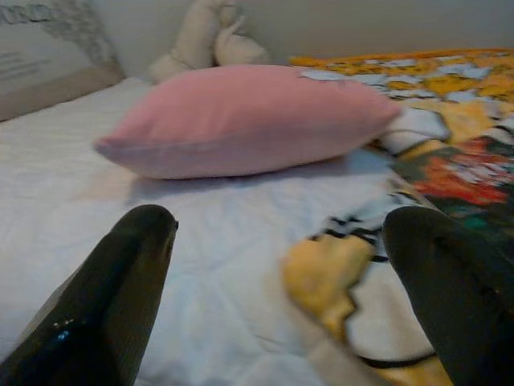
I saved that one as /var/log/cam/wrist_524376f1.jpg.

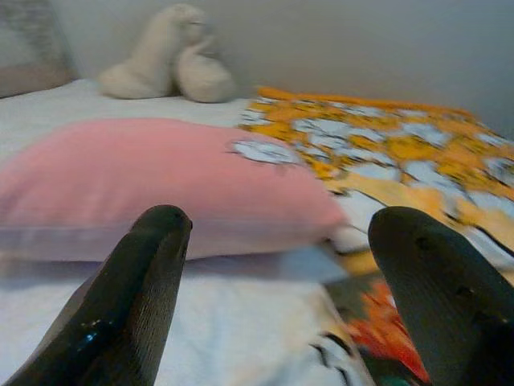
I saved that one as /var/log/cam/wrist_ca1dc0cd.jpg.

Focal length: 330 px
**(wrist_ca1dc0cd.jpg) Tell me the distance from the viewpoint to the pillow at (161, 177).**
323 millimeters

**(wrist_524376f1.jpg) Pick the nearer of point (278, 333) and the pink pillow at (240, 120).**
point (278, 333)

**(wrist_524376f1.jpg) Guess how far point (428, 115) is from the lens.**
483 millimeters

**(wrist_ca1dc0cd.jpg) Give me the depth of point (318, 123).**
921 millimeters

